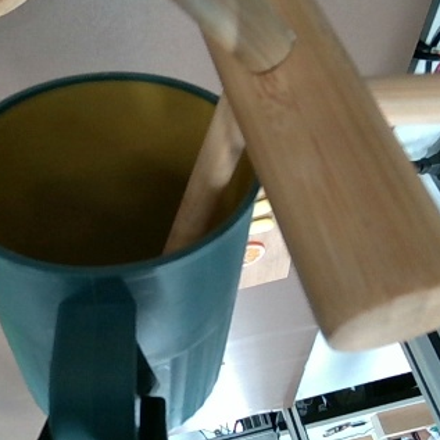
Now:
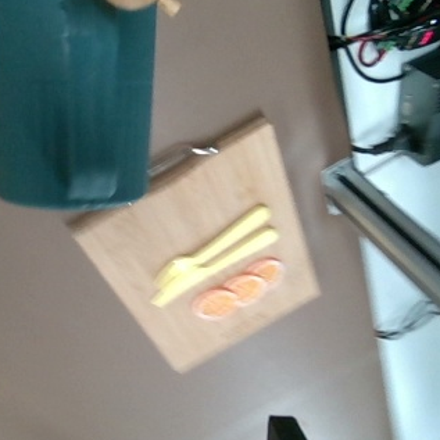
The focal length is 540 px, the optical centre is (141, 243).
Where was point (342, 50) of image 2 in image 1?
[423, 62]
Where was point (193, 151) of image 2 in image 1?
hidden
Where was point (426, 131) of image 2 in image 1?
out of view
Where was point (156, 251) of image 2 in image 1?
hidden
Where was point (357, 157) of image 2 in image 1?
hidden
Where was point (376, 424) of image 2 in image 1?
[288, 372]
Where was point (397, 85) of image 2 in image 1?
out of view
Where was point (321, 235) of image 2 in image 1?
hidden
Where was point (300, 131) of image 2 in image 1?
hidden
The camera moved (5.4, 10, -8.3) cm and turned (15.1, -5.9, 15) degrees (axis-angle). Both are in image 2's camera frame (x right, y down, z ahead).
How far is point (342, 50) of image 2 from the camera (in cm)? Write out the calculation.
In image 1: (423, 62)
Lens distortion: small
Without the rotation = (423, 62) rotated by (-15.1, 5.9, -15) degrees = (436, 132)
Disparity in x = 436 − 342 = 94 px
Pixels from centre = 436 − 141 = 295 px
Depth = (focal length × move right − pixels from centre × move ahead) / disparity = (540 × 5.4 − 295 × (-8.3)) / 94 = (2916 − (-2448.5)) / 94 = 5364.5 / 94 = 57.1 cm
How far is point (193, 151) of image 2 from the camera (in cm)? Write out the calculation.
In image 1: hidden, so can't triangulate
Depth ≈ 56.9 cm
